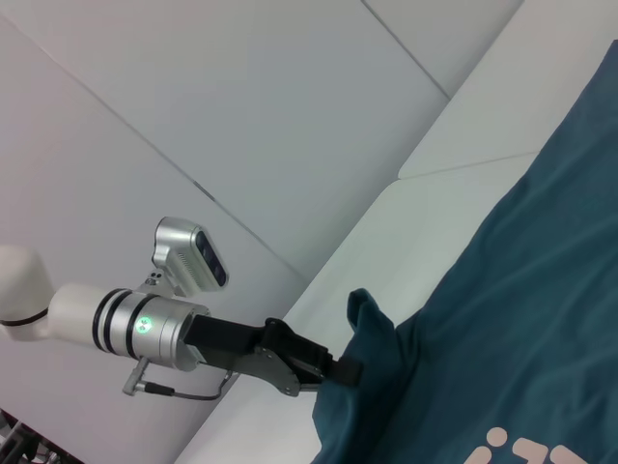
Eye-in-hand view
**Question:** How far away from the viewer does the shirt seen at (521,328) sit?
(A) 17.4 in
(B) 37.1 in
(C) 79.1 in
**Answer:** A

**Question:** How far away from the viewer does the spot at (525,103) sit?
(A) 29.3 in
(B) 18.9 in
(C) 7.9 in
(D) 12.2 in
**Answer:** A

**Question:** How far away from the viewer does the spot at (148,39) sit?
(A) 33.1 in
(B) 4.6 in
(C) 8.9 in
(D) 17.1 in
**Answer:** A

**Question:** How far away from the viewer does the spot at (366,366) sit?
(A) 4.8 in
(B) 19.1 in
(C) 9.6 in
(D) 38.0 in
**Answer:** B

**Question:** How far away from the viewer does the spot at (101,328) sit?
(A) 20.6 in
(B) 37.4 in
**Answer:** A

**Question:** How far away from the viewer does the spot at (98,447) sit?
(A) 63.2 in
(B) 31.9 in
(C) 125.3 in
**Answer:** B

